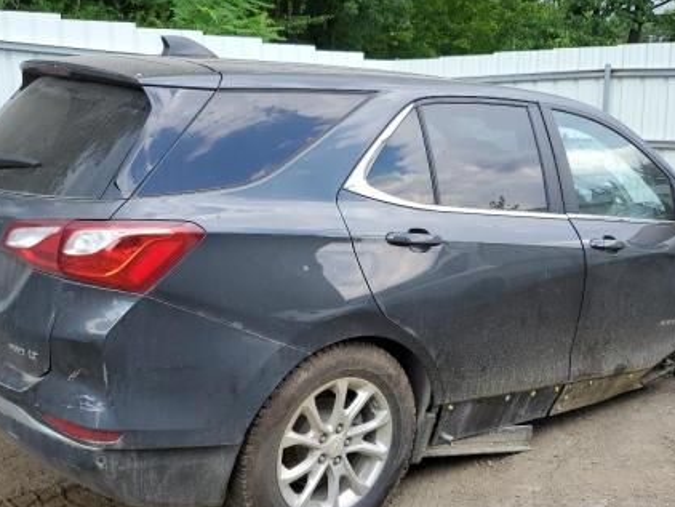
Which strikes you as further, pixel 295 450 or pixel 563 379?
pixel 563 379

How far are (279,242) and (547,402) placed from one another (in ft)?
5.94

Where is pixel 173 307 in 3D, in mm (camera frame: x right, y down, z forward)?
(-522, 175, 2820)

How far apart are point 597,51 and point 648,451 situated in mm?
9293

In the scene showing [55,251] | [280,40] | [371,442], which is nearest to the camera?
[55,251]

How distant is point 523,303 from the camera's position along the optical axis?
378cm

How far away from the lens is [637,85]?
12088 millimetres

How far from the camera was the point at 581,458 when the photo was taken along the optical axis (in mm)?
4146

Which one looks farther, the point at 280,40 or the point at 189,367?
the point at 280,40

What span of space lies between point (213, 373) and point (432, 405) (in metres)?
1.12

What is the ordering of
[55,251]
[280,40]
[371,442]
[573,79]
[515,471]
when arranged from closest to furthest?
[55,251] < [371,442] < [515,471] < [573,79] < [280,40]

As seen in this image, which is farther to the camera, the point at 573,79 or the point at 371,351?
the point at 573,79

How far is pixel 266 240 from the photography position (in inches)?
118

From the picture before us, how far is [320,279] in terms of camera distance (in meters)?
3.10

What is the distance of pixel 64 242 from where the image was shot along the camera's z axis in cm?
281

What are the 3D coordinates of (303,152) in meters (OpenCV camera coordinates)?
(-0.12, -0.37, 3.23)

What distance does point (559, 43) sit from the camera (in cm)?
2560

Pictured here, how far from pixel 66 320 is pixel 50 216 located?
13.8 inches

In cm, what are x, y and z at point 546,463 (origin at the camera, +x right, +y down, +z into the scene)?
(99, 99, 408)

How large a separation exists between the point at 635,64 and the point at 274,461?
1050 centimetres

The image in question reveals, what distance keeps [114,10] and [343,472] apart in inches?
652

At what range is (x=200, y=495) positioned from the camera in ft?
9.75

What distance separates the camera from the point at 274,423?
3.04m
